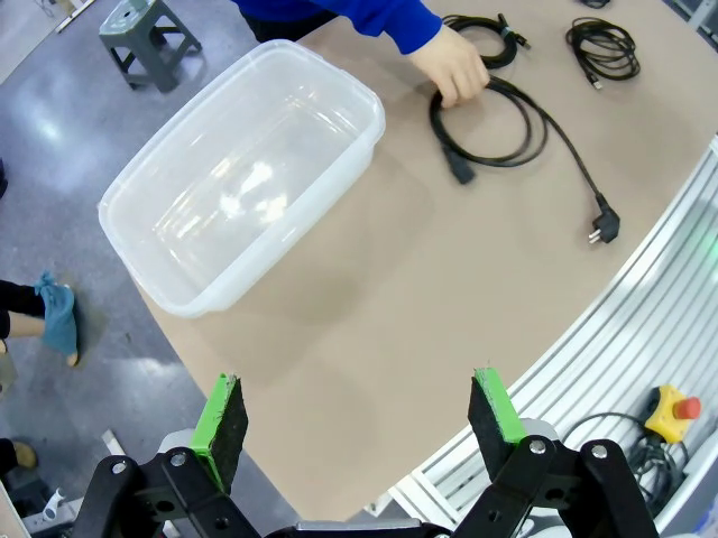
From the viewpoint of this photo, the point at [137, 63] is 1755 mm away.
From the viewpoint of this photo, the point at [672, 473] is 501 mm away.
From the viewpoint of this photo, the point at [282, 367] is 486 mm away.
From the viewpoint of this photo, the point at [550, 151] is 517 mm away.
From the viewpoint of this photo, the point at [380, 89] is 560 mm away.
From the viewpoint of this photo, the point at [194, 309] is 399 mm away.
